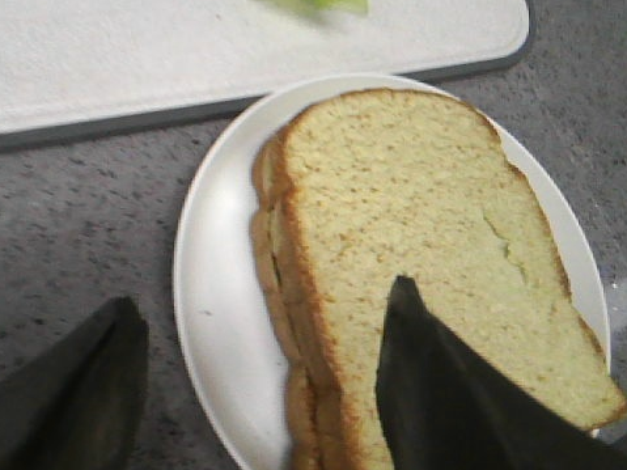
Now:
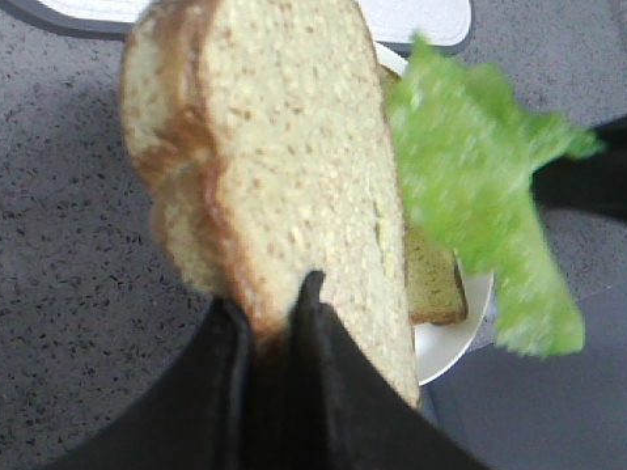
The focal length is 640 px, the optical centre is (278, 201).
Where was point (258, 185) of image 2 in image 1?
moved
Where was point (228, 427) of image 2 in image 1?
on the gripper
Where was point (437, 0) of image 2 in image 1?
[480, 5]
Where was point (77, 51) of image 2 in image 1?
[7, 172]
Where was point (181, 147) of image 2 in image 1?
moved
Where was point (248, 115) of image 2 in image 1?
moved
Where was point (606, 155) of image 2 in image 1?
out of view
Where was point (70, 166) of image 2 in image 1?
[3, 320]
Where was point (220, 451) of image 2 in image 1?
on the gripper
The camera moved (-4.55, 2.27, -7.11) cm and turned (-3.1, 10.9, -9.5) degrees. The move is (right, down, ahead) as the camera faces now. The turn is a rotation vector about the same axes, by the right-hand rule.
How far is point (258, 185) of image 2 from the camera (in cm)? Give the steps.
Match in image 1: it moved, so can't triangulate
Estimated depth ≈ 11.5 cm
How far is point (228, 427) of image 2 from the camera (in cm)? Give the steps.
Match in image 1: it moves with the camera, so can't triangulate
Estimated depth ≈ 8.1 cm
